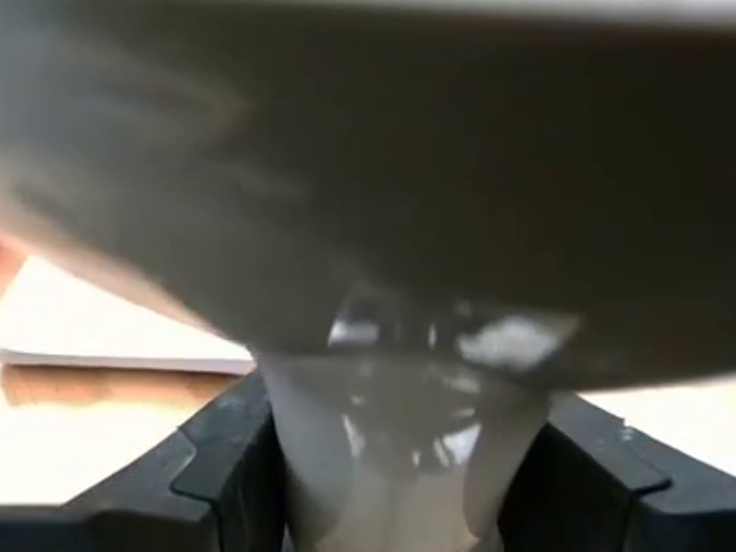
Say the depth of the lightbulb at (x=389, y=463). Use meters. Reply in plain English.
The lightbulb at (x=389, y=463) sits about 0.065m away.
What's the camera's distance to the point at (x=238, y=403), in meters? Reply in plain English.
About 0.082m from the camera.
i need the depth for the point at (x=537, y=452)
Use meters. Reply in plain English.
Depth: 0.080m.
Between the point at (x=41, y=437) and the point at (x=0, y=326), which is nearer the lens? Reply in plain English.
The point at (x=41, y=437) is closer.
Depth reading at the point at (x=73, y=445), in meters? Reply in plain English.
0.183m.
Estimate, in the real 3D scene, the distance from the lightbulb at (x=389, y=463) to the point at (x=523, y=549). Use meters. Reply in plain English.
Estimated: 0.037m.
